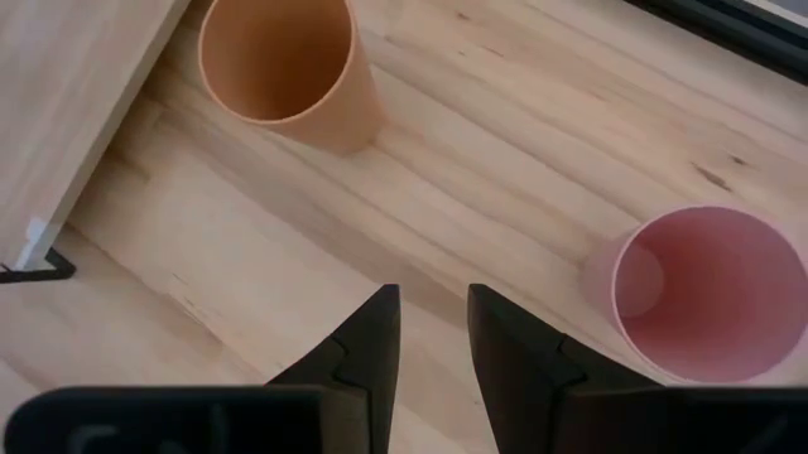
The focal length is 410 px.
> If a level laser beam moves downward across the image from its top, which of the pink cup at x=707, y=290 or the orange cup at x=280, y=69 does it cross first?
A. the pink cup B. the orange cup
B.
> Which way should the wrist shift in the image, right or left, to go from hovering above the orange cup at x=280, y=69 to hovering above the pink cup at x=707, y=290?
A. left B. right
B.
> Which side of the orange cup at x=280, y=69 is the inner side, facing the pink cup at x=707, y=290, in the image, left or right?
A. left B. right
B.
